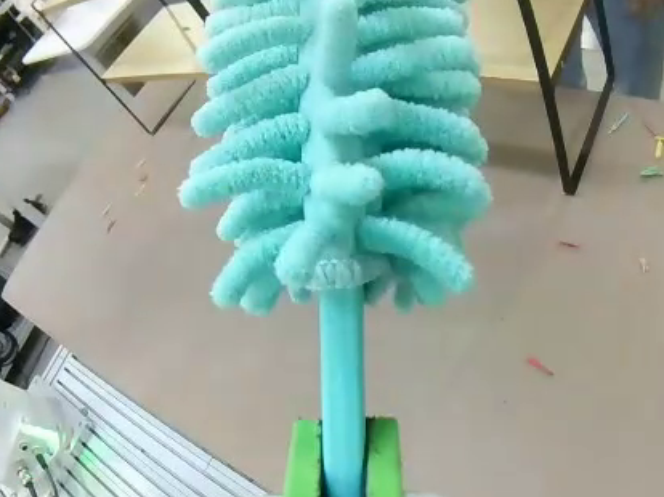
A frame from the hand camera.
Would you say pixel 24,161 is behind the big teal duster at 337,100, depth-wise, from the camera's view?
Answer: Yes
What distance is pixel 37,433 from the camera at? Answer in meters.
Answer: 0.916 meters
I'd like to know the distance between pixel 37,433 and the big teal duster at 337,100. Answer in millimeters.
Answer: 1029 millimeters
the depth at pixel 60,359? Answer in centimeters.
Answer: 109.5 centimeters
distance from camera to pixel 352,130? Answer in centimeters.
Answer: 11.1 centimeters
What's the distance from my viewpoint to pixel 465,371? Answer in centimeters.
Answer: 55.5 centimeters
